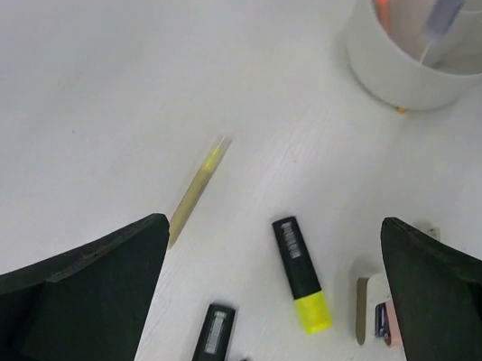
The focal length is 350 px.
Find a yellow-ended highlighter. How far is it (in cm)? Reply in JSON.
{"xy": [303, 282], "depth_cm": 31.6}
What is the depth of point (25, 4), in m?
0.352
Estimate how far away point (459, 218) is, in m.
0.367
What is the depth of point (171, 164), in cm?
33.7
